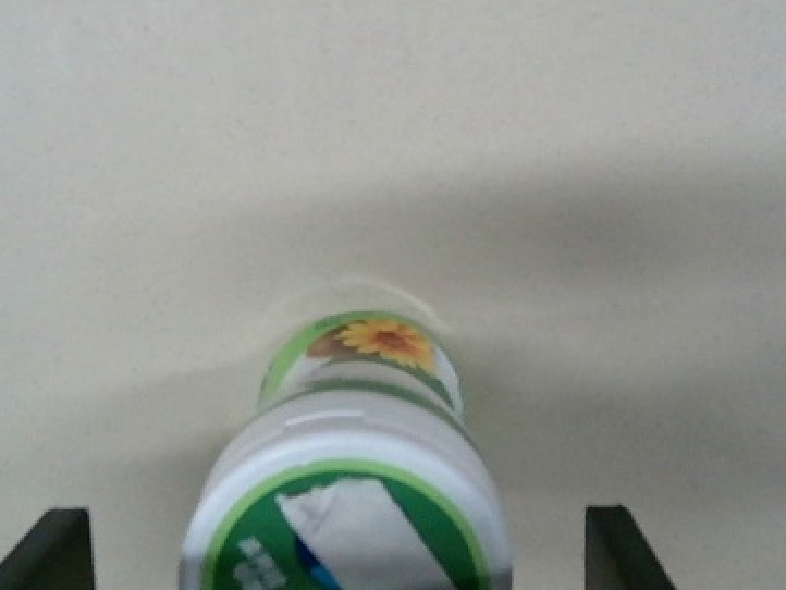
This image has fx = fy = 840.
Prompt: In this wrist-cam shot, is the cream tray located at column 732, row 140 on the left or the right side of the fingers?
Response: right

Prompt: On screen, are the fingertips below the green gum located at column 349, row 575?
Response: no

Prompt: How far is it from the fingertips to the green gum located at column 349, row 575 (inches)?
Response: about 1.0 in

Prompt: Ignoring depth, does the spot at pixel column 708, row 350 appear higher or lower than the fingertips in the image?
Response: higher

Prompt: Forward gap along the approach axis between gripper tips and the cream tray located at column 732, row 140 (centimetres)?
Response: about 6.3 cm

